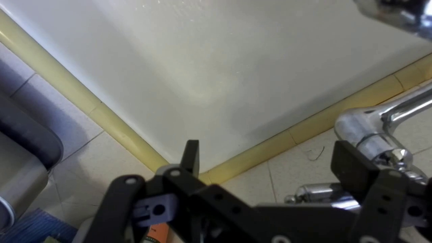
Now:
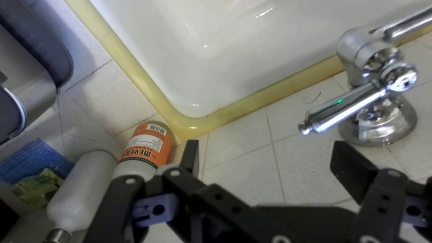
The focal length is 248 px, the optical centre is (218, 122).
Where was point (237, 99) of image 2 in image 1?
[236, 153]
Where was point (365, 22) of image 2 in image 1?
[363, 67]
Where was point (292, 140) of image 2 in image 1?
hidden
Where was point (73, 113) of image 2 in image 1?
[70, 183]
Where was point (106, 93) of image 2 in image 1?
[101, 161]
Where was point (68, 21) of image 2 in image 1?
[56, 100]
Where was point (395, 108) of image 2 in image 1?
hidden
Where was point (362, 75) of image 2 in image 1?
hidden
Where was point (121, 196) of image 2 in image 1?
on the gripper
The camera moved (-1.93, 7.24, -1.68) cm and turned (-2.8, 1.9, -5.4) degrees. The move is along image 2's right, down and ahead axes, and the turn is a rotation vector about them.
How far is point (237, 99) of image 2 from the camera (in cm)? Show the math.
Same point in image 1: (236, 153)
Lens distortion: small
Corrected for the turn = (236, 153) rotated by (2.8, -1.9, 5.4) degrees = (225, 142)
Disparity in y = 142 - 99 = 43 px
Pixels from centre = 142 - 122 = 20 px
Depth = (focal length * move down - pixels from centre * move ahead) / disparity = (248 * 7.24 - 20 * (-1.68)) / 43 = (1795.52 - (-33.6)) / 43 = 1829.12 / 43 = 42.5 cm
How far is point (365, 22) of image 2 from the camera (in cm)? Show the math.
Same point in image 1: (363, 67)
Lens distortion: small
Corrected for the turn = (363, 67) rotated by (2.8, -1.9, 5.4) degrees = (359, 69)
Disparity in y = 69 - 22 = 47 px
Pixels from centre = 69 - 122 = -53 px
Depth = (focal length * move down - pixels from centre * move ahead) / disparity = (248 * 7.24 - (-53) * (-1.68)) / 47 = (1795.52 - 89.04) / 47 = 1706.48 / 47 = 36.3 cm
